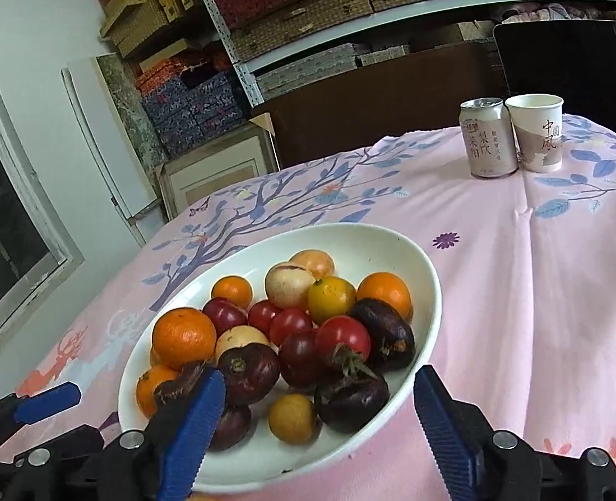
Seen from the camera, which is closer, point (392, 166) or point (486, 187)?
point (486, 187)

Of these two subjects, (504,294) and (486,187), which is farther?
(486,187)

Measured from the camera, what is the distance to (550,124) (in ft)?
0.96

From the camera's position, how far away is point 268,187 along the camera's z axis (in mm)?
644

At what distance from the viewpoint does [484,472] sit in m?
0.06

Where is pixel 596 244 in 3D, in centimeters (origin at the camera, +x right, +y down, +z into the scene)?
(22.3, -1.1, 19.9)

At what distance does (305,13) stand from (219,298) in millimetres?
1140

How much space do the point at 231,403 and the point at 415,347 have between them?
10.9cm

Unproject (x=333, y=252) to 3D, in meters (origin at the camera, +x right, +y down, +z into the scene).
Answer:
(0.024, 0.002, 0.316)

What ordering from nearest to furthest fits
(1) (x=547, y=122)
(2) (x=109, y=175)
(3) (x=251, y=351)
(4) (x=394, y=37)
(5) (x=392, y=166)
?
(3) (x=251, y=351)
(1) (x=547, y=122)
(5) (x=392, y=166)
(4) (x=394, y=37)
(2) (x=109, y=175)

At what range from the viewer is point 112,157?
1.38 metres

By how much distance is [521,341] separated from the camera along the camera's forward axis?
173mm

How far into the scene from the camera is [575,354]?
14.3cm

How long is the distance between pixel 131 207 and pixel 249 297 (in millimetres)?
1428

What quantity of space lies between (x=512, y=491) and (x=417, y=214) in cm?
33.0

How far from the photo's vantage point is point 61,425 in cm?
26.8

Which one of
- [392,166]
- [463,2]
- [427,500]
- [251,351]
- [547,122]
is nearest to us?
[427,500]

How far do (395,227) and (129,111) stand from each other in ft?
5.27

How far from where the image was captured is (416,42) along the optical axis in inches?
41.58

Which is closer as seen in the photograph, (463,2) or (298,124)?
(463,2)

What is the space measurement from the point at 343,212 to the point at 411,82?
2.748 ft

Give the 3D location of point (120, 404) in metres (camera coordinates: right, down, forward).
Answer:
(-0.142, 0.112, 0.213)

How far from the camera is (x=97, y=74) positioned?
49.70 inches
